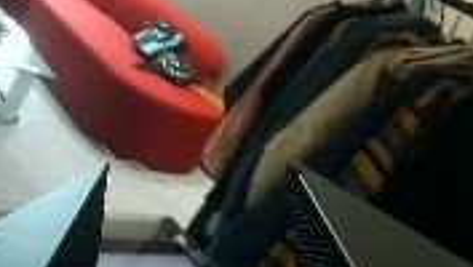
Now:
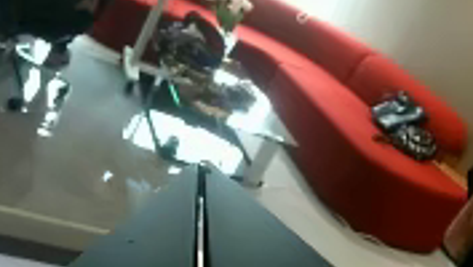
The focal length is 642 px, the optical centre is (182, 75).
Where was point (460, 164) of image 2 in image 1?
[217, 86]
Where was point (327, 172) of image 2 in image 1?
[89, 102]
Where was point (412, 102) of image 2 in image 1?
[172, 29]
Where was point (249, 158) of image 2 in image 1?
[3, 94]
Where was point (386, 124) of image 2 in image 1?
[147, 51]
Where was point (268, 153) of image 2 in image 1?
[24, 87]
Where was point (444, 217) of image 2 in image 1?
[201, 137]
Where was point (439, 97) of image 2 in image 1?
[195, 23]
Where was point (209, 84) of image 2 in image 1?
out of view
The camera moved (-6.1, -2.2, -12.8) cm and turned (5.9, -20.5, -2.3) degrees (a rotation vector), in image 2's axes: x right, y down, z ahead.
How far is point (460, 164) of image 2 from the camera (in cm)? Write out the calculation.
Match in image 1: (217, 86)
Lens distortion: small
Corrected for the turn = (217, 86) rotated by (-5.9, 20.5, 2.3) degrees = (462, 164)
Shift in x = 462 − 460 = 2 px, too small to triangulate
Depth by eye ≈ 317.3 cm
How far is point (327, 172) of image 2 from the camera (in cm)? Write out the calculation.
Match in image 1: (89, 102)
Lens distortion: small
Corrected for the turn = (89, 102) rotated by (-5.9, 20.5, 2.3) degrees = (319, 171)
Shift in x = 319 − 327 = -8 px, too small to triangulate
Depth by eye ≈ 280.4 cm
